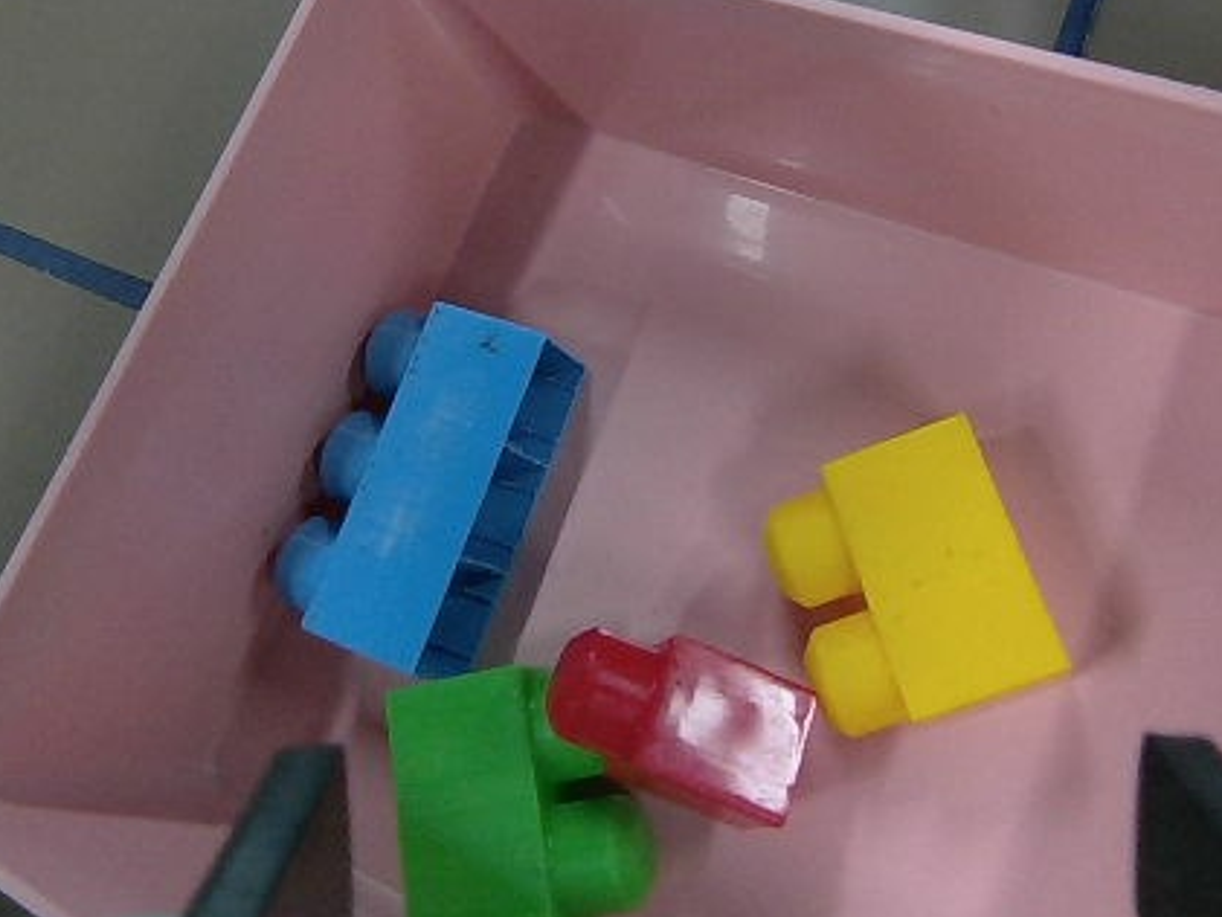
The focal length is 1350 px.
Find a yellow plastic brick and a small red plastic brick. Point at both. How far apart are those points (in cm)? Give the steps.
Yellow plastic brick: pixel (904, 523), depth ≈ 31.6 cm
Small red plastic brick: pixel (692, 724), depth ≈ 30.9 cm
Offset in the image plane ≈ 6.7 cm
Depth offset = 31.6 − 30.9 = 0.7 cm
Straight-line distance = √(offset in the image plane² + depth offset²) = √(6.7² + 0.7²) = 6.7 cm
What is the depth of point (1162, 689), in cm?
32.0
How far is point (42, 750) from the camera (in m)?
0.326
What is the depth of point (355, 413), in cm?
38.5
